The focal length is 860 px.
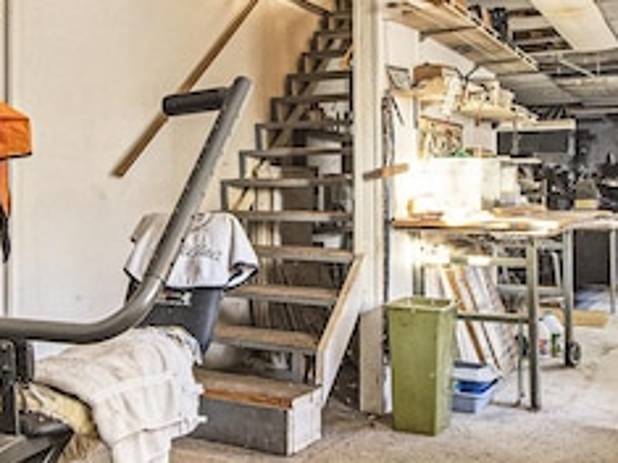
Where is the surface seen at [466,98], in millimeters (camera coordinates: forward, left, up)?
(5982, -1041, 883)

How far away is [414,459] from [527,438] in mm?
673

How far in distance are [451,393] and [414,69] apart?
201 cm

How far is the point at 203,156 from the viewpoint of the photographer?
1753 millimetres

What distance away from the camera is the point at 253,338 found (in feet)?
14.4

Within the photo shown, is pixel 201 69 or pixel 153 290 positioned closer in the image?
pixel 153 290

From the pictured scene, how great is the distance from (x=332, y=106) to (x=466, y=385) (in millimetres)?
2532

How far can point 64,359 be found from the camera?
5.81 ft

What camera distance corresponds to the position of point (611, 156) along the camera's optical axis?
626 inches

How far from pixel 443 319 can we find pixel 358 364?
688 mm

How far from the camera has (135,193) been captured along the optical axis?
466 centimetres

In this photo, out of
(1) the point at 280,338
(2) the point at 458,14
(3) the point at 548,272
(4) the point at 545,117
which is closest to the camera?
(1) the point at 280,338

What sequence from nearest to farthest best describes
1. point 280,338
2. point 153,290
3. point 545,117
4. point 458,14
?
point 153,290 → point 280,338 → point 458,14 → point 545,117

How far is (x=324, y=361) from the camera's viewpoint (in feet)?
13.7

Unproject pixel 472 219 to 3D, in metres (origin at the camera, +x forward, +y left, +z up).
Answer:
(4.96, -0.90, 0.06)

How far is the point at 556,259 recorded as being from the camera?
309 inches

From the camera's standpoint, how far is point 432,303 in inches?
172

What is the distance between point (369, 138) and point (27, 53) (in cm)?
182

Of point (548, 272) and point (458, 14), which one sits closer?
point (458, 14)

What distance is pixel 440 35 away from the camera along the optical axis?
19.6 ft

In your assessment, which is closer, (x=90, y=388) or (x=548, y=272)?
(x=90, y=388)

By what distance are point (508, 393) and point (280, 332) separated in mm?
1460

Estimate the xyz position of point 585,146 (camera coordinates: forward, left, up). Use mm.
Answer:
(14050, -4264, 1306)
